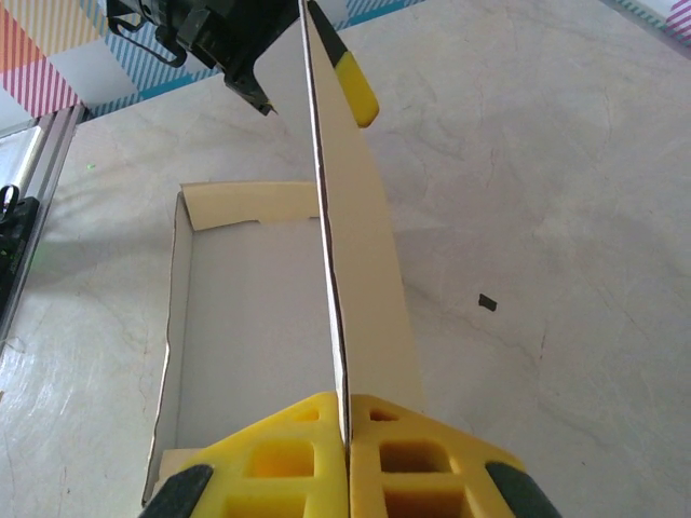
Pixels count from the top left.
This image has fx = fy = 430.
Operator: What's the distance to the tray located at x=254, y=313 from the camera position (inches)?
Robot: 13.7
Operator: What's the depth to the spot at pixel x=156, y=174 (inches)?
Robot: 19.7
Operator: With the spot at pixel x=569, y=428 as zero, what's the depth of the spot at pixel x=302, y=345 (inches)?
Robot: 2.7
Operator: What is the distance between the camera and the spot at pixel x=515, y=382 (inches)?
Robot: 10.7
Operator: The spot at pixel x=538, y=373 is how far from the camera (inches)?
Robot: 10.7
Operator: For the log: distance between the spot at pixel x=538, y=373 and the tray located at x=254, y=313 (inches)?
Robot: 8.4
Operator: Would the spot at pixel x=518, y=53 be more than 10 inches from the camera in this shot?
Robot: Yes
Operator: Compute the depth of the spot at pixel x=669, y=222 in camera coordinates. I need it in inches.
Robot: 12.2
